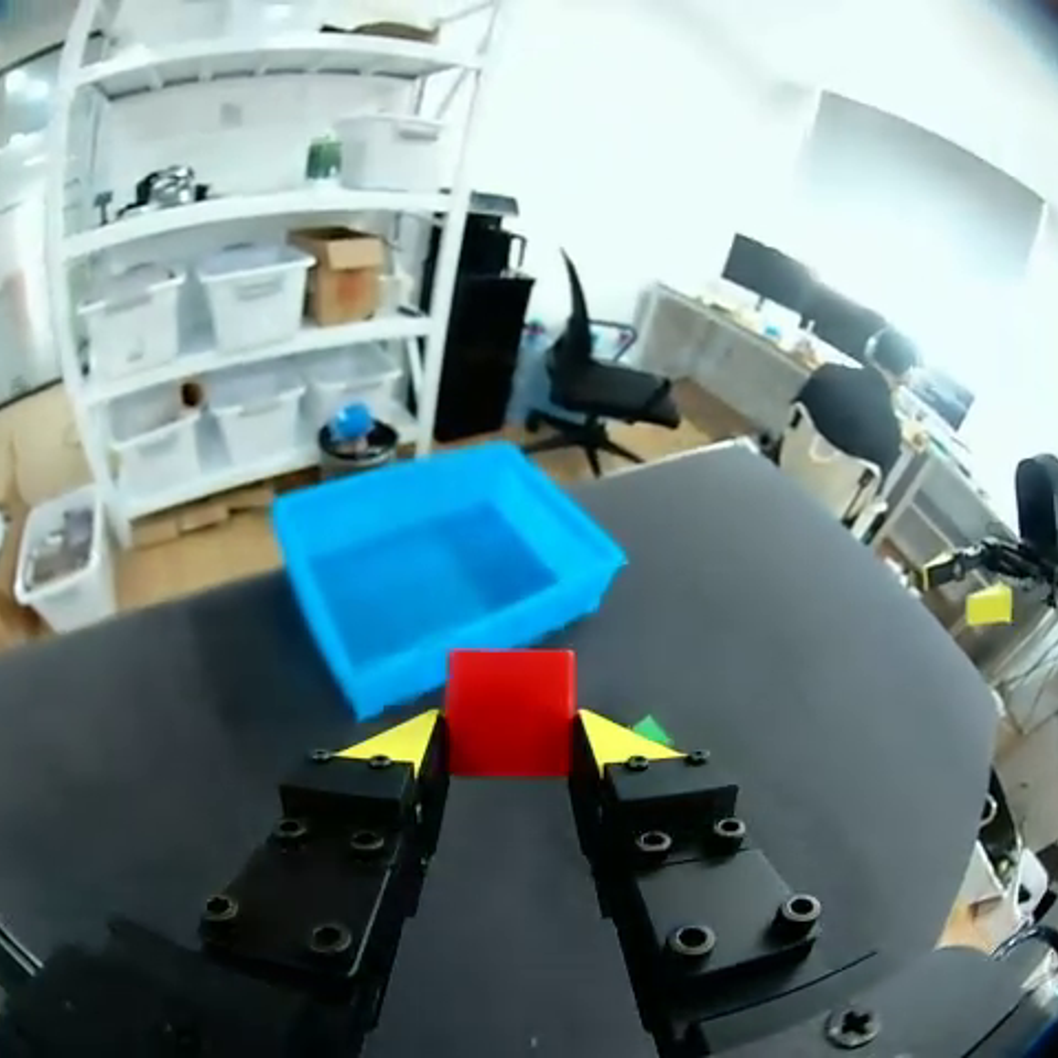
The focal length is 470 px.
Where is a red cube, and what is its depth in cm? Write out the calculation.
Location: (512, 708)
Endpoints: (444, 713), (574, 713)
Span in pixels = 574 - 444 = 130 px
Physical span ≈ 3.3 cm
Distance = focal length · physical span / span in pixels = 470 · 3.3 / 130 = 11.9 cm
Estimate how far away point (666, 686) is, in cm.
35.7
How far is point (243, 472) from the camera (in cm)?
127.7
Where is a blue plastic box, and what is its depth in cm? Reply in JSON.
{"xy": [408, 664], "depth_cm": 26.5}
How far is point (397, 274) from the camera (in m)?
1.500
